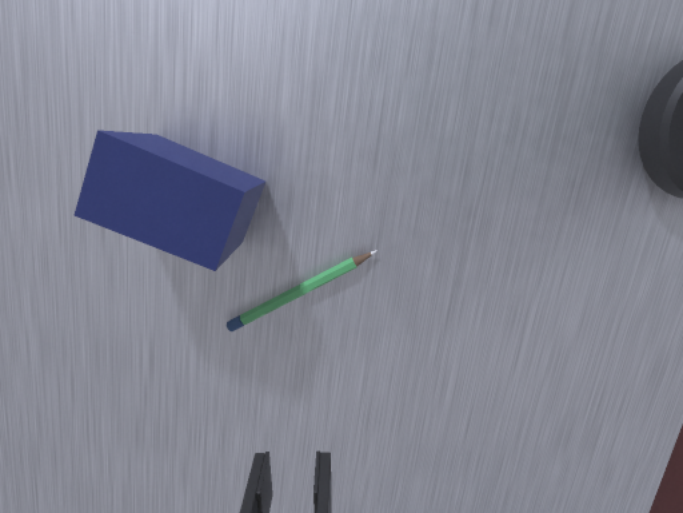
[request] As viewed from the wrist camera, by how much is the block above or below the gripper's line, in centimeters? Round it.
[reply] Up 7 centimeters.
[request] gripper-frame offset to pixel column 450, row 195, in centimeters? Round it.
[reply] Right 8 centimeters, then up 6 centimeters, then forward 15 centimeters.
[request] Pixel column 39, row 122: does the gripper go up or down in its camera picture to point straight at it?
[reply] Up.
[request] How much more must the gripper move forward for its fingers to be level with the block, in centimeters? Round it.
[reply] 9 centimeters.
[request] Are the gripper fingertips closer than 22 centimeters to the pencil? True or false?
[reply] True.
